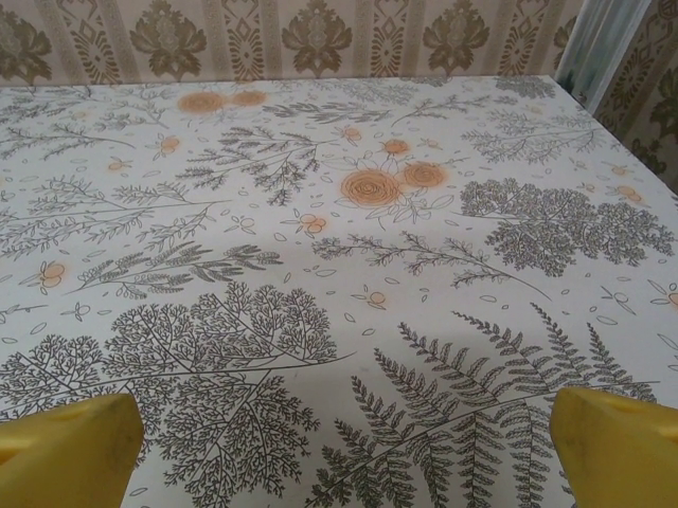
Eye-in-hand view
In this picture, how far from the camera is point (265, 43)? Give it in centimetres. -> 40.5 cm.
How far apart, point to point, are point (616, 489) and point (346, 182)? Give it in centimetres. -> 23.5 cm.
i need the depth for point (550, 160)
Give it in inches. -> 12.3 in.
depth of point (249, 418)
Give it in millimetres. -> 172 mm.
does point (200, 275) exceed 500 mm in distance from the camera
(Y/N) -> N.
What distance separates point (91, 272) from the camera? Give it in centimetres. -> 22.3 cm.
